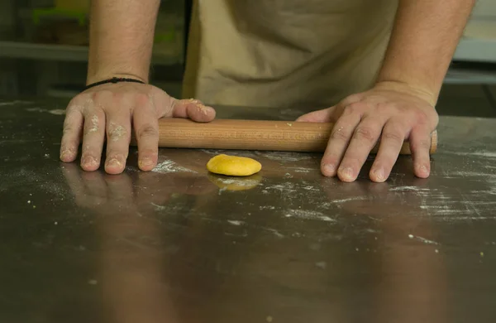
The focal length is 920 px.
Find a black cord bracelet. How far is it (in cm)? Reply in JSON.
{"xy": [113, 81], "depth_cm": 104.1}
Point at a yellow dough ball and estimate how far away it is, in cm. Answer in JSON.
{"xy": [233, 166], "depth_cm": 90.0}
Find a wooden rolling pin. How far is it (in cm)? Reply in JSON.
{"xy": [253, 136], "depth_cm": 97.7}
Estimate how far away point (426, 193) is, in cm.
88.0
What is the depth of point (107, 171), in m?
0.903
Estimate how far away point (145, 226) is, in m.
0.780
